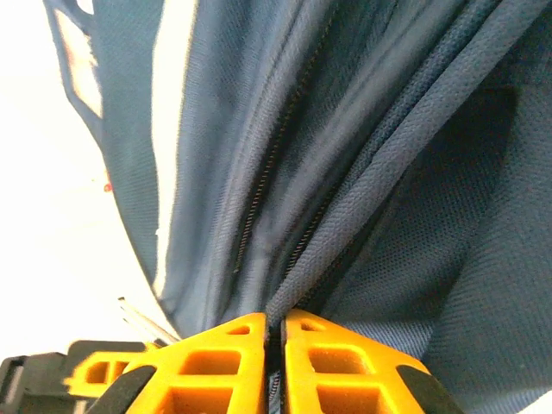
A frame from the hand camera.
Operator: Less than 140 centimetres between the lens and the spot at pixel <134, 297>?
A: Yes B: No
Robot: A
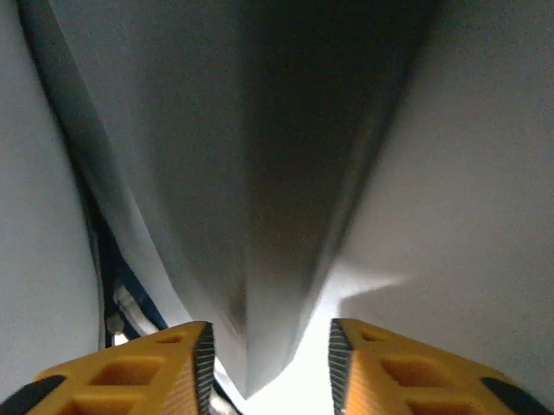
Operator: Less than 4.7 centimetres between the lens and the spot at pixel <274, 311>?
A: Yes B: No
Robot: B
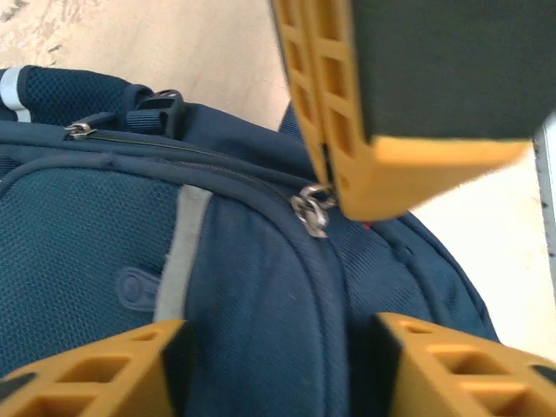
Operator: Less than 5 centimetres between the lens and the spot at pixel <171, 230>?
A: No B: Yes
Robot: A
